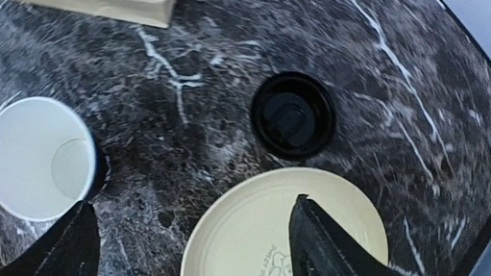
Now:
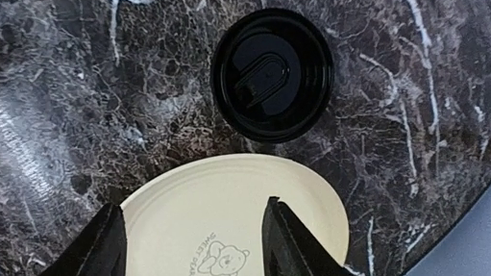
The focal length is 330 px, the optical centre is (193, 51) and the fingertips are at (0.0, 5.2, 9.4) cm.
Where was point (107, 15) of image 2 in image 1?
[174, 97]
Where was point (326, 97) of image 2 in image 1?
[334, 125]
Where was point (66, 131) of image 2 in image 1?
[153, 179]
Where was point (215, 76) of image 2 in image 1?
[254, 124]
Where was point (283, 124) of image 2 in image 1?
[307, 147]
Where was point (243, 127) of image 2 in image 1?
[279, 152]
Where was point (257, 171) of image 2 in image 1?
[295, 185]
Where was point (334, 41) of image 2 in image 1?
[332, 89]
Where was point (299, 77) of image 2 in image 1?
[312, 117]
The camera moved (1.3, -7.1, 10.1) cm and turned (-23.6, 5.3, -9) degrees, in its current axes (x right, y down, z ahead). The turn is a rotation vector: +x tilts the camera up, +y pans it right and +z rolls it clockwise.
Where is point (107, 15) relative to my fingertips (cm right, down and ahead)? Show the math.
Same point in image 1: (174, 97)
Lens distortion: small
Corrected for the turn = (174, 97) rotated by (23.6, -5.3, 9) degrees = (146, -48)
Disparity in y = -48 - 15 = -63 px
Pixels from centre = -48 - 51 = -99 px
Depth = (focal length * move down - pixels from centre * move ahead) / disparity = (330 * (-7.1) - (-99) * 10.1) / (-63) = (-2343 - (-999.9)) / (-63) = -1343.1 / (-63) = 21.3 cm
Right of the camera ~ -5.8 cm
Down from the camera ~ -2.4 cm
From the fingertips = (right, down, depth) - fingertips = (-5.8, -2.4, 21.3) - (0.0, 5.2, 9.4) = (-5.8, -7.6, 11.9) cm
Between the fingers? no
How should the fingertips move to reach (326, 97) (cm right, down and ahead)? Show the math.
Same point in image 1: (334, 125)
Lens distortion: too large to triangulate
Depth by eye ~ 21.8 cm
Right of the camera ~ 9.3 cm
Down from the camera ~ 3.2 cm
From the fingertips = (right, down, depth) - fingertips = (9.3, 3.2, 21.8) - (0.0, 5.2, 9.4) = (9.3, -2.0, 12.4) cm
Between the fingers? no
